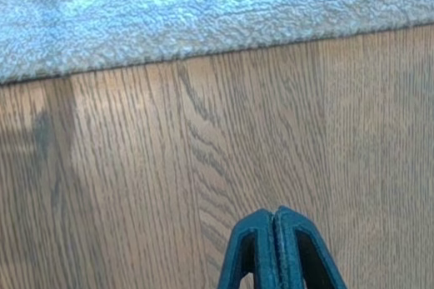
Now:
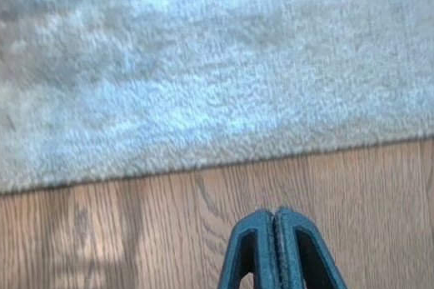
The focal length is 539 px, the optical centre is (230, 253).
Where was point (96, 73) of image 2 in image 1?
out of view
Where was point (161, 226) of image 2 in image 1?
[138, 132]
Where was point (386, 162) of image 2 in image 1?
[417, 50]
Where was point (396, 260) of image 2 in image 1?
[418, 172]
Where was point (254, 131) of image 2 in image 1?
[251, 8]
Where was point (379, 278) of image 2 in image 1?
[397, 194]
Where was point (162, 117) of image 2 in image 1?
out of view
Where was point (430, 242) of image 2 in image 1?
out of view
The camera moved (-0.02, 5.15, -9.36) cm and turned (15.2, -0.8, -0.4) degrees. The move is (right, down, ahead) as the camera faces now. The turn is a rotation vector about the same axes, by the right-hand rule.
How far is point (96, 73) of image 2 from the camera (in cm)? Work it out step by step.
Match in image 1: out of view, so can't triangulate
Estimated depth ≈ 59.6 cm
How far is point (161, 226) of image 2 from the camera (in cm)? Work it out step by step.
Match in image 1: (138, 132)
Lens distortion: small
Corrected for the turn = (138, 132) rotated by (-15.2, 0.8, 0.4) degrees = (148, 276)
Parallax in y = 276 − 226 = 50 px
Pixels from centre = 276 − 253 = 23 px
Depth = (focal length × move down − pixels from centre × move ahead) / parallax = (539 × 5.15 − 23 × (-9.36)) / 50 = (2775.85 − (-215.28)) / 50 = 2991.13 / 50 = 59.8 cm
